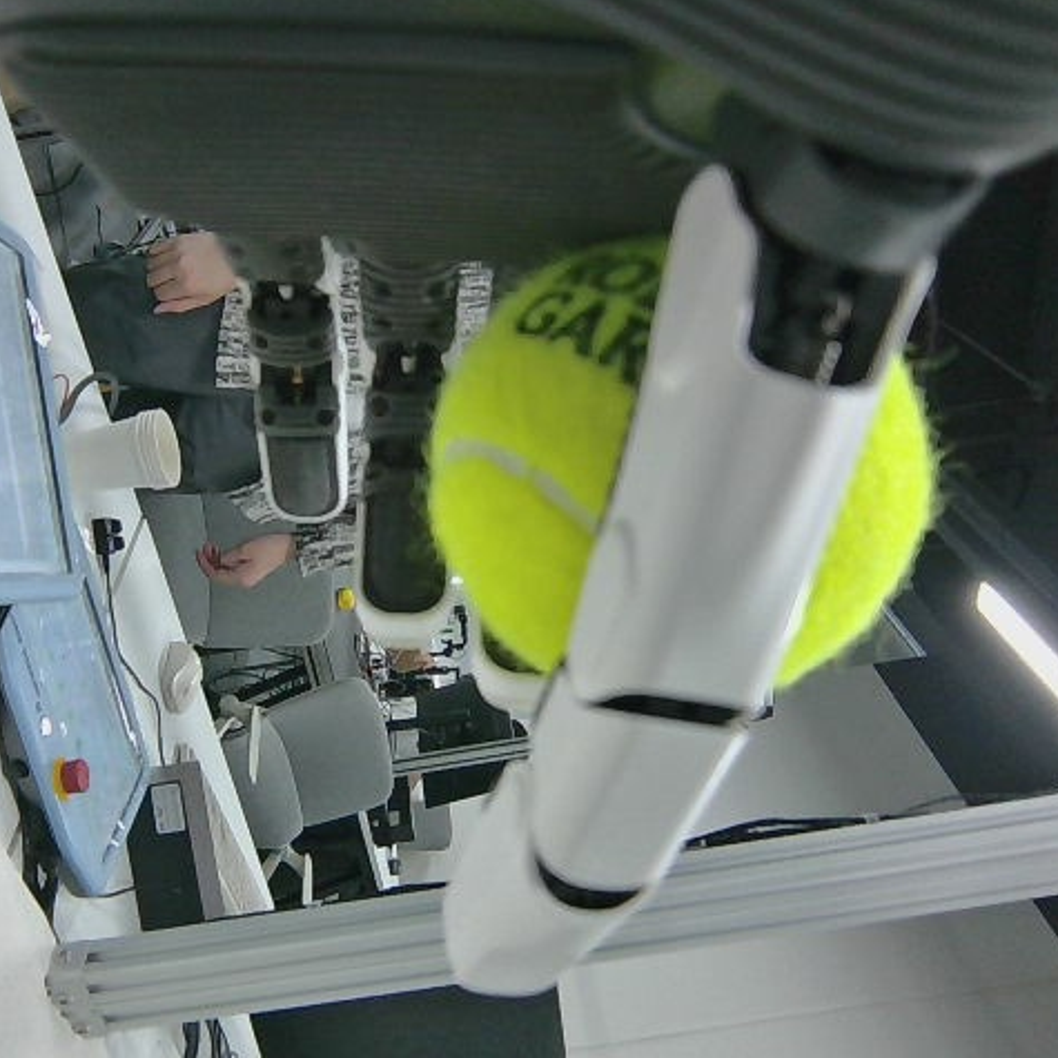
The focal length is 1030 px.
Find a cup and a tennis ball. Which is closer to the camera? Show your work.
Cup: at (125, 455), depth ≈ 96.0 cm
Tennis ball: at (540, 390), depth ≈ 9.3 cm
Comparison: 9.3 < 96.0
Closer: tennis ball
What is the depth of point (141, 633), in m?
1.073
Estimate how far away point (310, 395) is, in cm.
19.4
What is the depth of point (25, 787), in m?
0.682
